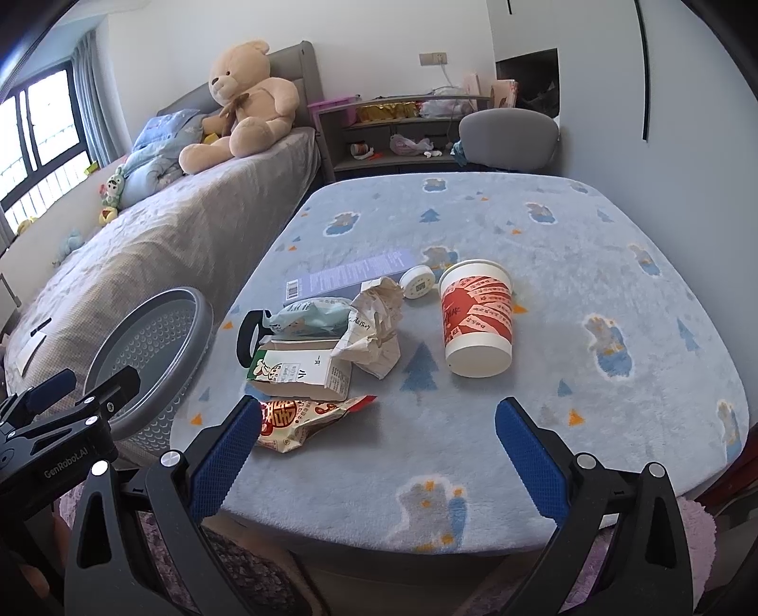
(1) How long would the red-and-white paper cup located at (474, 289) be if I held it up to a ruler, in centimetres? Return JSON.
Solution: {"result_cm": 10}
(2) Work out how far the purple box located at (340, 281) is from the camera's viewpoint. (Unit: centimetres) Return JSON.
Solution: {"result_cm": 31}
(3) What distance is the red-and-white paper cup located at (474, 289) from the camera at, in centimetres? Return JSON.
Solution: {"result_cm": 22}
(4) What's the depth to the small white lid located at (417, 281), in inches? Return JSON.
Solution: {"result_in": 12}
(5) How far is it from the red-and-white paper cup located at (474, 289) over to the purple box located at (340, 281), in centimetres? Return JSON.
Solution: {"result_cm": 15}
